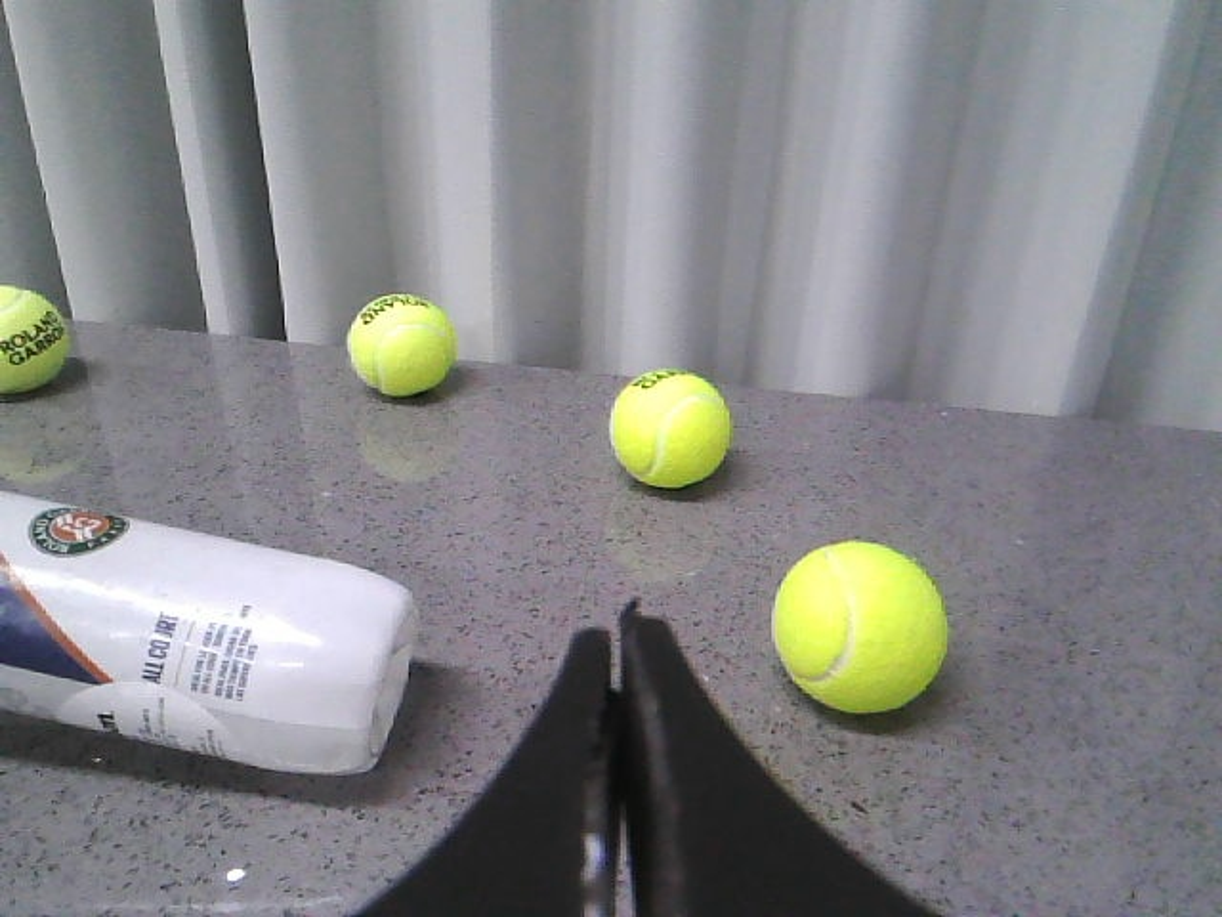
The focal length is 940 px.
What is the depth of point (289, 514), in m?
0.497
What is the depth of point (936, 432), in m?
0.612
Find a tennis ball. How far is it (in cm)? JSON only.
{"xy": [860, 619], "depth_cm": 35.0}
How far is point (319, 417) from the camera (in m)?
0.598
